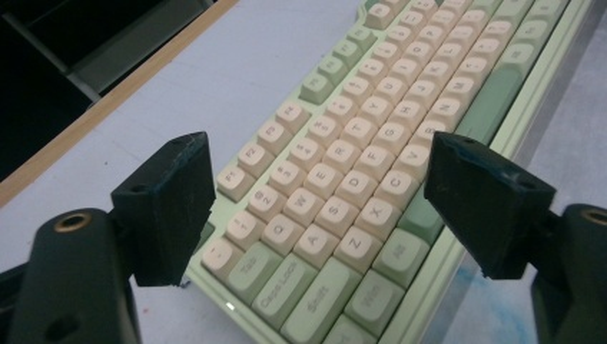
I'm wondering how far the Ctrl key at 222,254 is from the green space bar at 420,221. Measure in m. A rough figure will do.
Around 0.10 metres.
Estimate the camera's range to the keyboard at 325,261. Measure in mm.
It's roughly 149 millimetres from the lens.
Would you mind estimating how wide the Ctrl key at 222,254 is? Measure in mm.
Somewhere near 19 millimetres.
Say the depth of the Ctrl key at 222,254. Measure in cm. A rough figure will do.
Maybe 16 centimetres.
